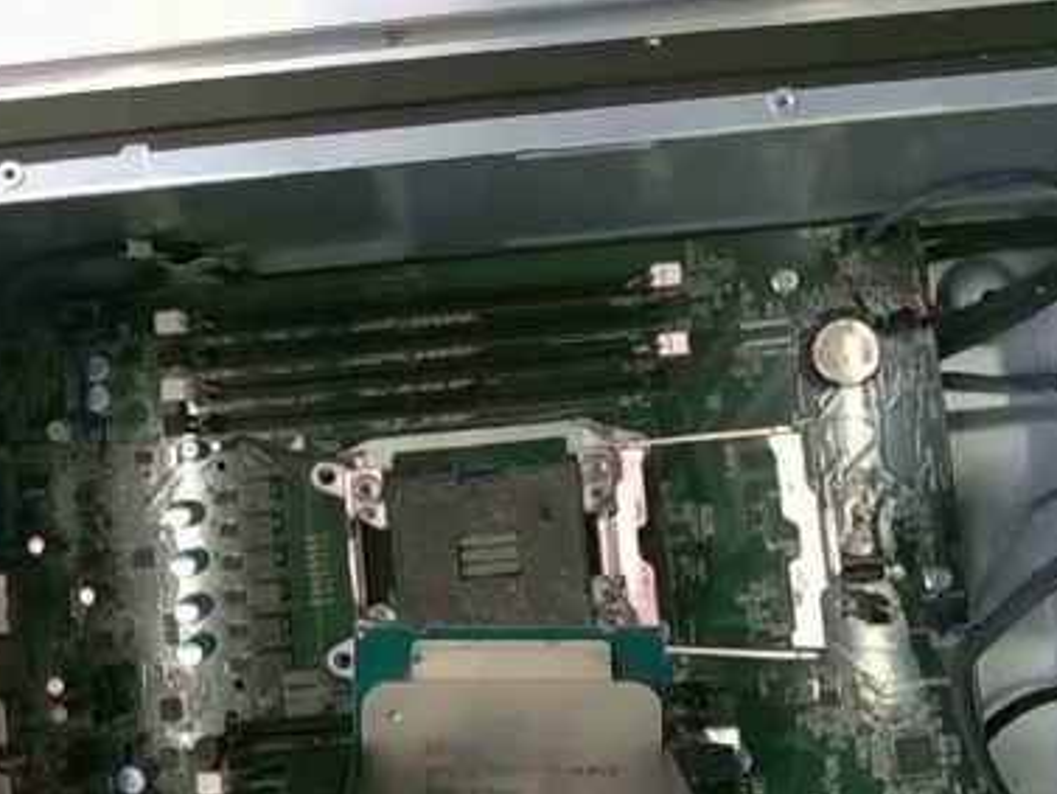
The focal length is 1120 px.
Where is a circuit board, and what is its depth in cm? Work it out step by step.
Location: (158, 464)
Endpoints: (10, 628), (952, 563)
Apparent size = sqrt((952 - 10)^2 + (628 - 563)^2) = 944 px
Real size ≈ 28.2 cm
Distance from the camera = focal length * real size / apparent size = 1120 * 28.2 / 944 = 33.5 cm
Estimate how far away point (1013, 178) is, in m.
0.302
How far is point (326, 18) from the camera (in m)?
0.374
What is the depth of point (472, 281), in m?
0.343
